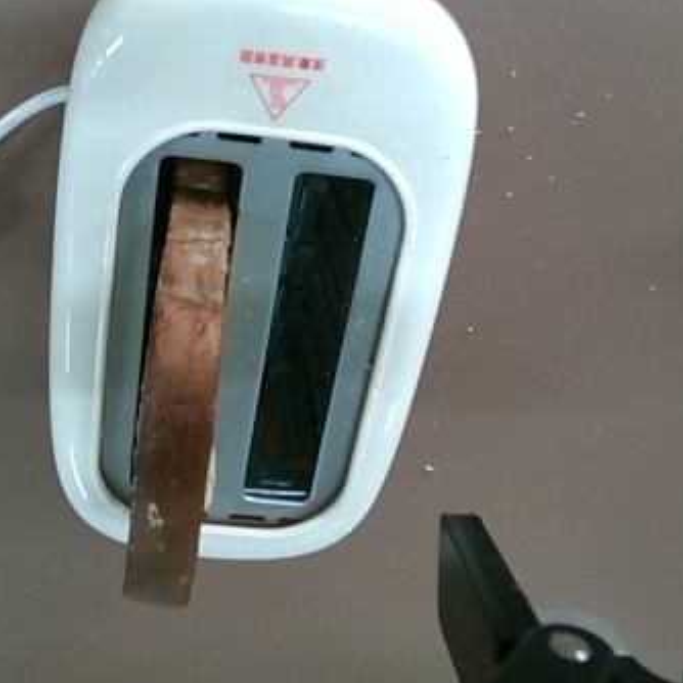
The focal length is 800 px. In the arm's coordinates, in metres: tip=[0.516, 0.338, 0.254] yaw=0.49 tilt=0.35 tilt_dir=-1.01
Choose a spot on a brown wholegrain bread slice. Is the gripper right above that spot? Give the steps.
Brown wholegrain bread slice: at (183, 356)
Going straight down, the gripper lands at: (214, 435)
Offset right in the picture ~ -0.007 m
Offset up in the picture ~ 0.017 m
Picture right, in the arm's axes = (cos(yaw), sin(yaw)) = (cos(0.49), sin(0.49)) = (0.882, 0.471)
Picture up, in the arm's axes = (-sin(yaw), cos(yaw)) = (-0.471, 0.882)
Move = offset right * picture right + offset up * picture up = -0.007 * (0.882, 0.471) + 0.017 * (-0.471, 0.882) = (-0.014, 0.012) m
Target = tip + move = (0.516, 0.338) + (-0.014, 0.012) = (0.502, 0.350) m
Length of the move = sqrt((-0.014)**2 + 0.012**2) = 0.018 m
Lined up (within 0.02 m)? 0.018 < 0.02, so yes
